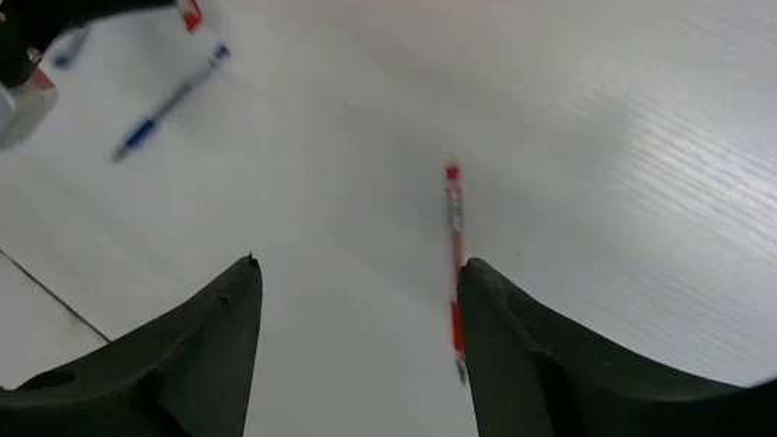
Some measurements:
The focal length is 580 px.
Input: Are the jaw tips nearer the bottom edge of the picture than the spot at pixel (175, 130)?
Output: yes
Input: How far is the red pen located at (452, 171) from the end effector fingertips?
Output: 21.2 centimetres
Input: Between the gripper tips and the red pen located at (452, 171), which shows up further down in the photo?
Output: the gripper tips
